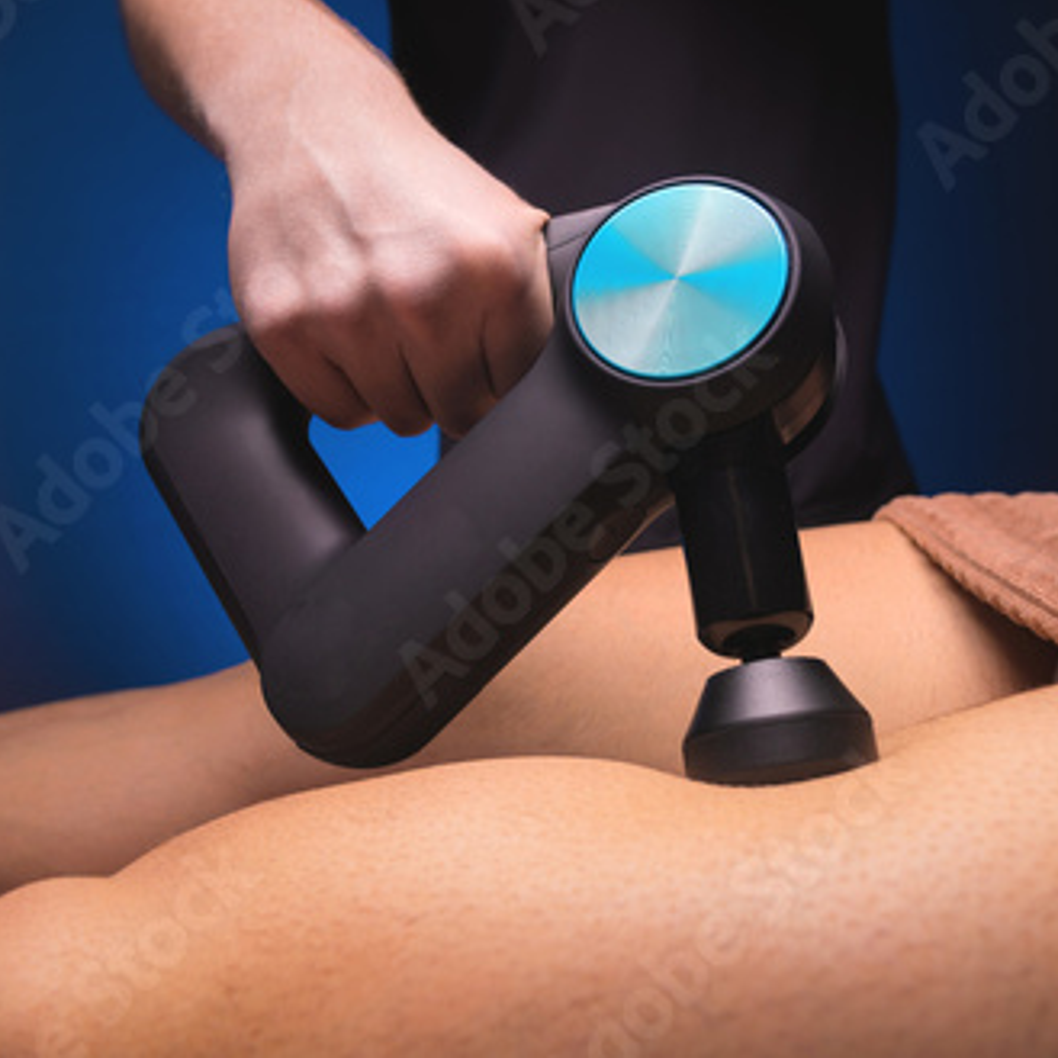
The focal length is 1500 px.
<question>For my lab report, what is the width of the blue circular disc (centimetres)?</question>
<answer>~6.0 centimetres</answer>
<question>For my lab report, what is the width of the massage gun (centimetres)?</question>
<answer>~17.4 centimetres</answer>
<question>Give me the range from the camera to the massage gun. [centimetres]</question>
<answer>~40.6 centimetres</answer>
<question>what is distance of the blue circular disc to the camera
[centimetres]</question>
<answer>~40.1 centimetres</answer>
